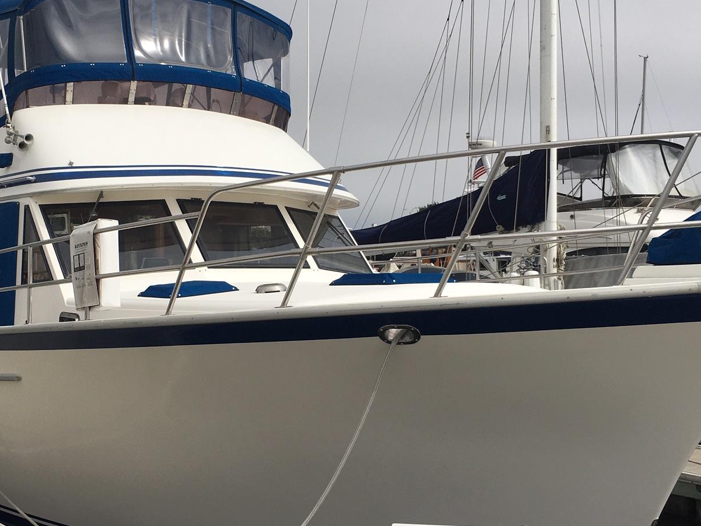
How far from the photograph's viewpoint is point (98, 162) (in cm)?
619

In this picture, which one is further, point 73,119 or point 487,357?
point 73,119

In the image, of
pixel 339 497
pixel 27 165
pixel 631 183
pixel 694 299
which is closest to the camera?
pixel 694 299

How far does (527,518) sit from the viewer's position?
14.6 ft

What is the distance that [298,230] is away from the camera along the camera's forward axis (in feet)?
22.3

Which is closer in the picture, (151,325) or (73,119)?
(151,325)

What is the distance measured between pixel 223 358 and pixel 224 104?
3403 mm

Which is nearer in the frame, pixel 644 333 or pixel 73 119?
pixel 644 333

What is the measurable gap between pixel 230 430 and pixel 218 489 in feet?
1.41

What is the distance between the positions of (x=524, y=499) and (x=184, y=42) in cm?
473

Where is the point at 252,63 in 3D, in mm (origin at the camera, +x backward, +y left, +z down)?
(-7799, 887, -1795)

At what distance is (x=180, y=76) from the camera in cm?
707

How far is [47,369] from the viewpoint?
17.7 feet

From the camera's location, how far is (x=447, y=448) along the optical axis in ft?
14.5

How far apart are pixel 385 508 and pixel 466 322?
1183 mm

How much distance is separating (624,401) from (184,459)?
2385 millimetres

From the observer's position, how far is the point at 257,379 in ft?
15.0

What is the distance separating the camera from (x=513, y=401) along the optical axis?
168 inches

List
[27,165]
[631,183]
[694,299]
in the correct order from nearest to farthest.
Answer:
[694,299] → [27,165] → [631,183]

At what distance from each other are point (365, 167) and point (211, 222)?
7.57ft

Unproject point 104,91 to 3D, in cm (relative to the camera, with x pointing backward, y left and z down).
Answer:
(-685, 198, -138)

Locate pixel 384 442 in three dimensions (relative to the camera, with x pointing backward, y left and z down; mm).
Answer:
(-4481, -170, 916)

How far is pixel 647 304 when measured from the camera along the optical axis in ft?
13.1
